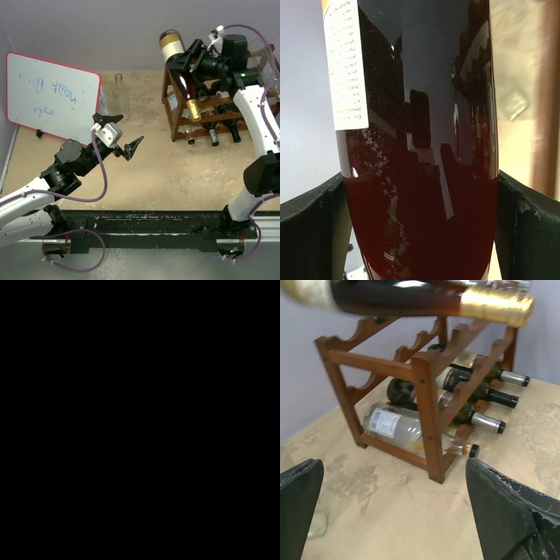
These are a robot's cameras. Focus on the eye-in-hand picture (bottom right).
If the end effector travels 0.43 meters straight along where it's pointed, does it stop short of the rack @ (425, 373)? no
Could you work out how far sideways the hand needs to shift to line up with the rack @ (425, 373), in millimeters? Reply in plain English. With respect to the gripper tips, the lateral displacement of the rack @ (425, 373) is 34 millimeters to the right.
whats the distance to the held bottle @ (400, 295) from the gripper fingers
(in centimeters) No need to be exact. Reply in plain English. Right now, the held bottle @ (400, 295) is 20 centimeters from the gripper tips.
